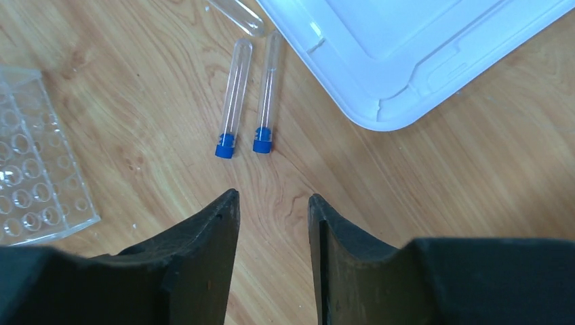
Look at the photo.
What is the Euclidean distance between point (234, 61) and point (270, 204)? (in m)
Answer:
Best guess: 0.11 meters.
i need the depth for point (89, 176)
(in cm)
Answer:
Close to 24 centimeters.
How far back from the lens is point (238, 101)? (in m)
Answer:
Close to 0.21 meters.
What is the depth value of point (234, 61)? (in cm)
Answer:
About 21 centimeters.
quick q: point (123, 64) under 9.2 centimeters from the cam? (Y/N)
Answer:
N
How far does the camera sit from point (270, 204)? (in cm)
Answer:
It's roughly 22 centimeters from the lens.
